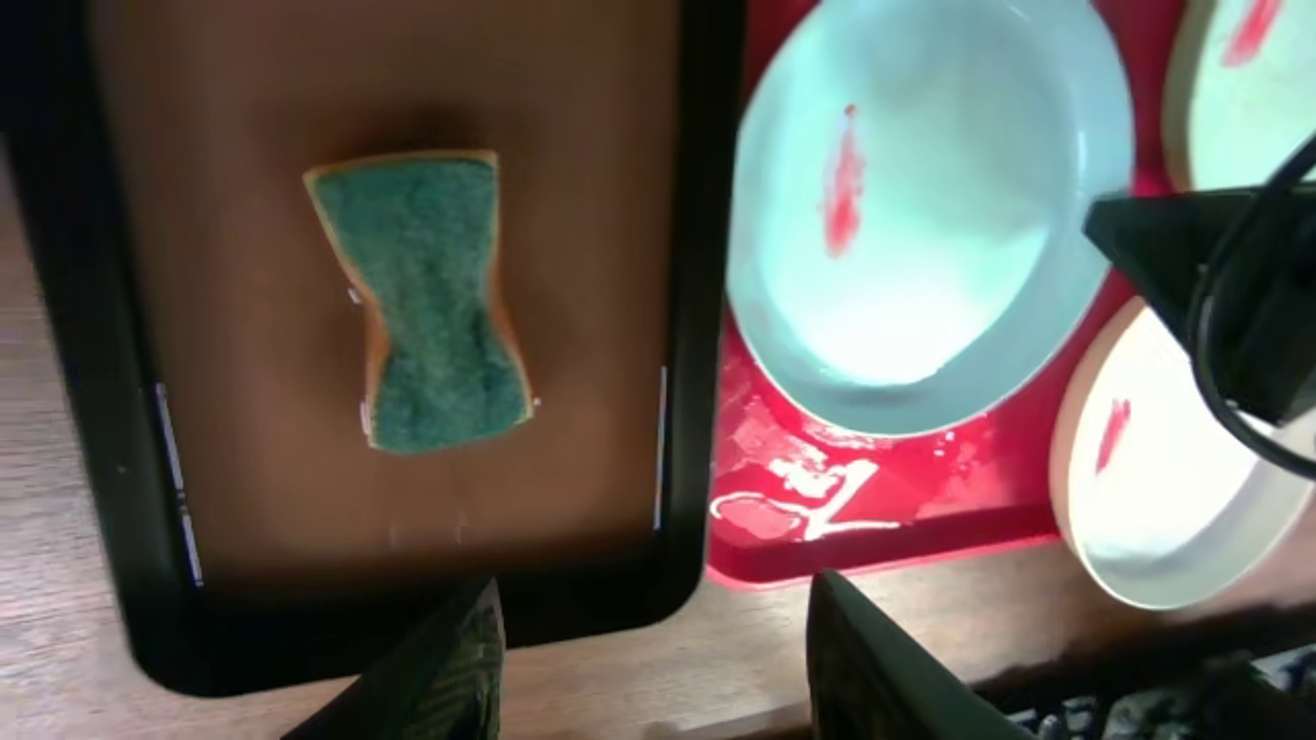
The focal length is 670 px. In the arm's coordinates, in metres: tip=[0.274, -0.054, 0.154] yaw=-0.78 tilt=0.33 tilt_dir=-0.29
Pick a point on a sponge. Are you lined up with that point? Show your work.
Sponge: pixel (404, 204)
Where the gripper would land: (527, 334)
Offset right in the image ~ -0.037 m
Offset up in the image ~ 0.048 m
Image right, in the arm's axes = (cos(yaw), sin(yaw)) = (cos(-0.78), sin(-0.78)) = (0.711, -0.703)
Image up, in the arm's axes = (-sin(yaw), cos(yaw)) = (0.703, 0.711)
Move = offset right * image right + offset up * image up = -0.037 * (0.711, -0.703) + 0.048 * (0.703, 0.711) = (0.007, 0.060) m
Target = tip + move = (0.274, -0.054) + (0.007, 0.060) = (0.281, 0.006) m
Distance to move = sqrt(0.007**2 + 0.060**2) = 0.060 m
Lined up (within 0.02 m)? 0.060 >= 0.02, so no
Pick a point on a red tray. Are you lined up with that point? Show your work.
Red tray: pixel (837, 500)
Where the gripper would land: (527, 334)
Offset right in the image ~ 0.142 m
Offset up in the image ~ -0.091 m
Image right, in the arm's axes = (cos(yaw), sin(yaw)) = (cos(-0.78), sin(-0.78)) = (0.711, -0.703)
Image up, in the arm's axes = (-sin(yaw), cos(yaw)) = (0.703, 0.711)
Move = offset right * image right + offset up * image up = 0.142 * (0.711, -0.703) + (-0.091) * (0.703, 0.711) = (0.037, -0.165) m
Target = tip + move = (0.274, -0.054) + (0.037, -0.165) = (0.311, -0.219) m
Distance to move = sqrt(0.037**2 + (-0.165)**2) = 0.169 m
Lined up (within 0.02 m)? 0.169 >= 0.02, so no
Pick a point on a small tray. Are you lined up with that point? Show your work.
Small tray: pixel (227, 640)
Where the gripper would land: (527, 334)
Offset right in the image ~ -0.113 m
Offset up in the image ~ -0.105 m
Image right, in the arm's axes = (cos(yaw), sin(yaw)) = (cos(-0.78), sin(-0.78)) = (0.711, -0.703)
Image up, in the arm's axes = (-sin(yaw), cos(yaw)) = (0.703, 0.711)
Move = offset right * image right + offset up * image up = -0.113 * (0.711, -0.703) + (-0.105) * (0.703, 0.711) = (-0.154, 0.005) m
Target = tip + move = (0.274, -0.054) + (-0.154, 0.005) = (0.120, -0.049) m
Distance to move = sqrt((-0.154)**2 + 0.005**2) = 0.154 m
Lined up (within 0.02 m)? 0.154 >= 0.02, so no
